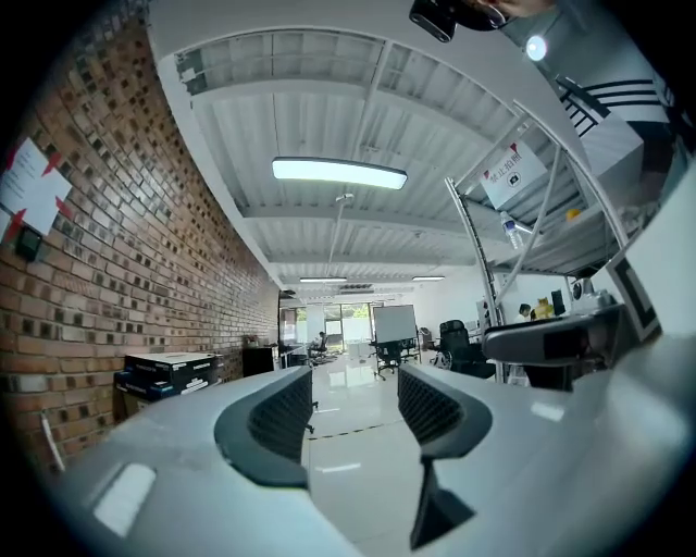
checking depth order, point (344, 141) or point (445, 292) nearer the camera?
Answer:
It's point (344, 141).
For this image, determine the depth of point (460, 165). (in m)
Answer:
Looks like 1.49 meters.
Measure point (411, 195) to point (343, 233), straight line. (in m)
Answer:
About 1.29 meters.
